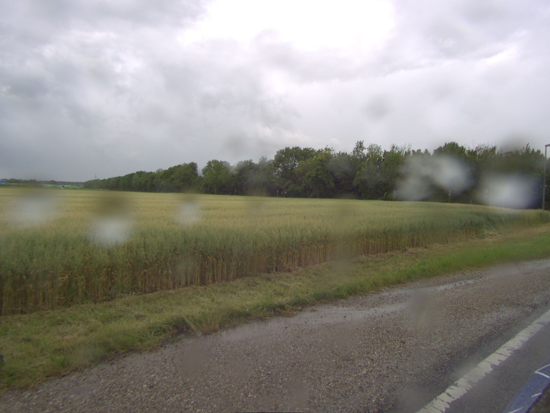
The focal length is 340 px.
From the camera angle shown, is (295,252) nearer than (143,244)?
No

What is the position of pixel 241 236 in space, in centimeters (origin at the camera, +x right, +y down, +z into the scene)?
(-75, 65, 775)

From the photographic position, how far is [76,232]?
656 centimetres

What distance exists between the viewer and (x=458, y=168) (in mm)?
61881

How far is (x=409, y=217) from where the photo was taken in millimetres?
13861

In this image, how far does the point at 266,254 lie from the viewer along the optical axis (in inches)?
315

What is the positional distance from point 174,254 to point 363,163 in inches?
2989

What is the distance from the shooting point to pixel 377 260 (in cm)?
929

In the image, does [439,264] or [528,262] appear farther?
[528,262]

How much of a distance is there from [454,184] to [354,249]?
211ft

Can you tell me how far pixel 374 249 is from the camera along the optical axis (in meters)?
11.0

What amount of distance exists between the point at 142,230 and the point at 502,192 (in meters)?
67.0

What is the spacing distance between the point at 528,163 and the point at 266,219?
63.1 m

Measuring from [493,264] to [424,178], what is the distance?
64531 mm

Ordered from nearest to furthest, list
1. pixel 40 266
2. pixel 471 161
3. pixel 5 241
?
pixel 40 266, pixel 5 241, pixel 471 161

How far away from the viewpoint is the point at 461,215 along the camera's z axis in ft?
52.5

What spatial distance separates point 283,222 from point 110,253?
5.03 m

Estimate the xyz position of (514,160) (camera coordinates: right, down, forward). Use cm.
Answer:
(4070, -747, 5822)

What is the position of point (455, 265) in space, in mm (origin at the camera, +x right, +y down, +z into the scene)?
(4229, 1317, 8041)

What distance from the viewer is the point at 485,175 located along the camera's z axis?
59.5 m

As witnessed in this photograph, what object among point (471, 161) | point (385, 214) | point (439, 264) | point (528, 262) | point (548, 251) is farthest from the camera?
point (471, 161)

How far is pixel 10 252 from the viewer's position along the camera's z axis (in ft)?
16.6

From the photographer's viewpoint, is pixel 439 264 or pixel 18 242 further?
pixel 439 264
